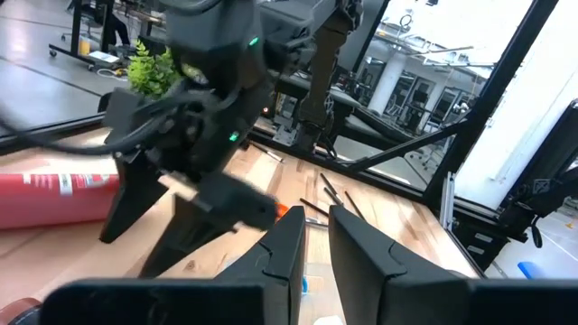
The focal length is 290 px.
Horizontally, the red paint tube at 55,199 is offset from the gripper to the left.
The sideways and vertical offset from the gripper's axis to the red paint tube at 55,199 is 23.7 cm to the left and 7.0 cm down.
